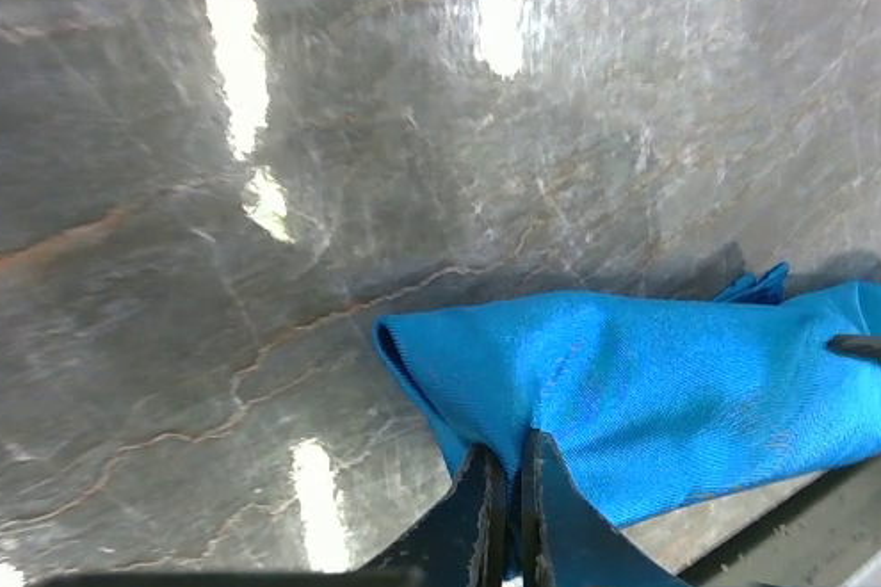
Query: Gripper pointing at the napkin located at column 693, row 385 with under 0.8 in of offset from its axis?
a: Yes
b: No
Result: b
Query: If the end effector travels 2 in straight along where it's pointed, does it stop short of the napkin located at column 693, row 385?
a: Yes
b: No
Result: b
